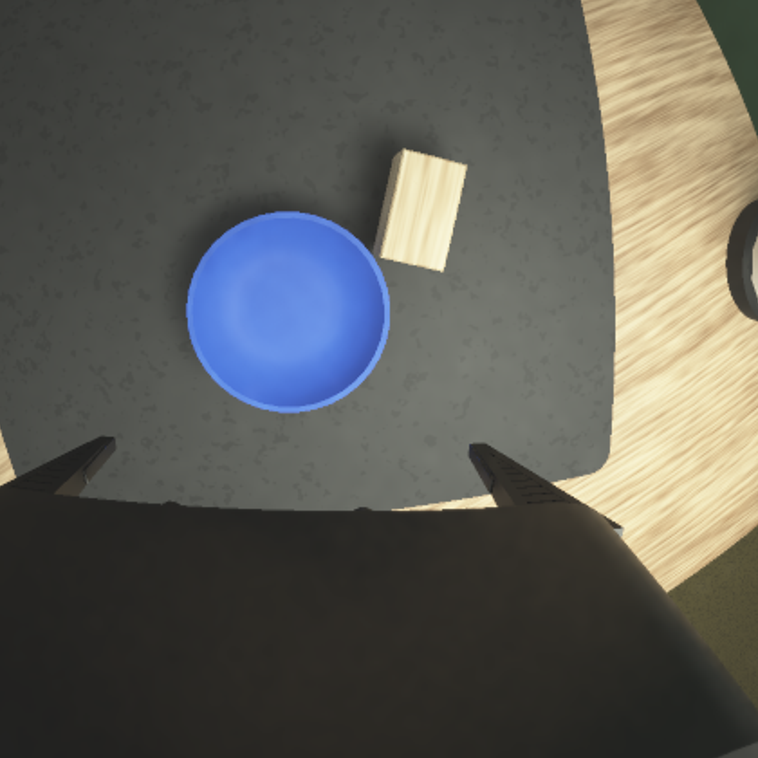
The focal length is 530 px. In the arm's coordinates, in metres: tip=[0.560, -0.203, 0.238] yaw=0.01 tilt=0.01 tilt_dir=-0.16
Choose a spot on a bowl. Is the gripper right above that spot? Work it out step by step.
Bowl: at (287, 311)
Going straight down, the gripper lands at: (304, 336)
Offset right in the image ≈ -0.009 m
Offset up in the image ≈ 0.014 m
Image right, in the arm's axes = (cos(yaw), sin(yaw)) = (cos(0.01), sin(0.01)) = (1.000, 0.010)
Image up, in the arm's axes = (-sin(yaw), cos(yaw)) = (-0.010, 1.000)
Move = offset right × image right + offset up × image up = -0.009 × (1.000, 0.010) + 0.014 × (-0.010, 1.000) = (-0.009, 0.014) m
New position = tip + move = (0.560, -0.203) + (-0.009, 0.014) = (0.551, -0.189) m
Length of the move = √((-0.009)² + 0.014²) = 0.017 m
Lined up (within 0.02 m)? 0.017 < 0.02, so yes
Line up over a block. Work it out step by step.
Block: at (419, 210)
Going straight down, the gripper lands at: (304, 336)
Offset right in the image ≈ 0.055 m
Offset up in the image ≈ 0.070 m
Image right, in the arm's axes = (cos(yaw), sin(yaw)) = (cos(0.01), sin(0.01)) = (1.000, 0.010)
Image up, in the arm's axes = (-sin(yaw), cos(yaw)) = (-0.010, 1.000)
Move = offset right × image right + offset up × image up = 0.055 × (1.000, 0.010) + 0.070 × (-0.010, 1.000) = (0.054, 0.071) m
New position = tip + move = (0.560, -0.203) + (0.054, 0.071) = (0.614, -0.132) m
Length of the move = √(0.054² + 0.071²) = 0.089 m
Lined up to begin with (within 0.02 m)? 0.089 ≥ 0.02, so no
